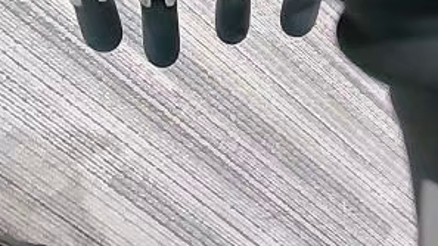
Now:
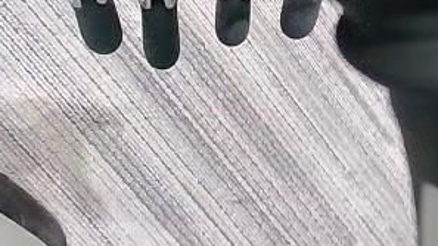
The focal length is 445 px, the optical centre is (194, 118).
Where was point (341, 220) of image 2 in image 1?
[372, 211]
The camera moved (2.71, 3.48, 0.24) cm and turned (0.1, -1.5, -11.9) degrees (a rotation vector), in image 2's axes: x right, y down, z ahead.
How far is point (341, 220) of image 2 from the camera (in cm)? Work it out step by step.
In image 1: (372, 211)
Lens distortion: small
With the camera's turn undone = (372, 211) rotated by (-0.1, 1.5, 11.9) degrees = (362, 249)
Shift in y = 249 − 220 = 29 px
Pixels from centre = 249 − 118 = 131 px
Depth = (focal length × move down − pixels from centre × move ahead) ÷ shift = (445 × 3.48 − 131 × 0.24) ÷ 29 = (1548.6 − 31.44) ÷ 29 = 1517.16 ÷ 29 = 52.3 cm
